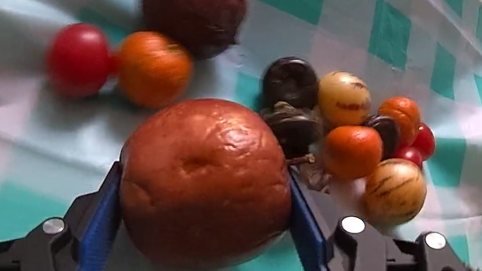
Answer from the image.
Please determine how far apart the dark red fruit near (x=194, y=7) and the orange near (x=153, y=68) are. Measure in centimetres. 3.9
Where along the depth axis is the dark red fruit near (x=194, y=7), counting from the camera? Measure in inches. 6.0
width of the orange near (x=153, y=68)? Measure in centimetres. 4.0
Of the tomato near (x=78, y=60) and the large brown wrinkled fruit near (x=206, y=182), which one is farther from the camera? tomato
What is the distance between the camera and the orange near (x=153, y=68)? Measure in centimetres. 14.5
